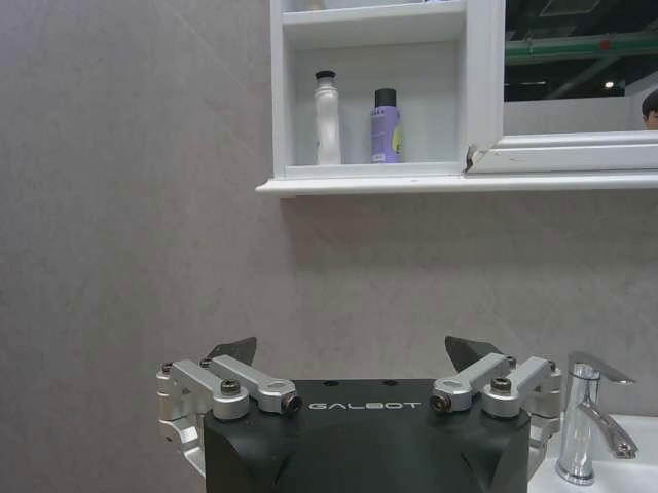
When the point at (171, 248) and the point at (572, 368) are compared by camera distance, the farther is the point at (171, 248).
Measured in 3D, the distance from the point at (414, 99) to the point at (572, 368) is 483 mm.
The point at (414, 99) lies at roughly 665 mm from the camera.
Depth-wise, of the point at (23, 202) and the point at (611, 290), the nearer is the point at (611, 290).
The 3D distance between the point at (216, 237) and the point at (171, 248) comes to 92 mm.
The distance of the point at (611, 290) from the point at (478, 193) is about 266 mm.
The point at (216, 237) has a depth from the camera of 737 mm.
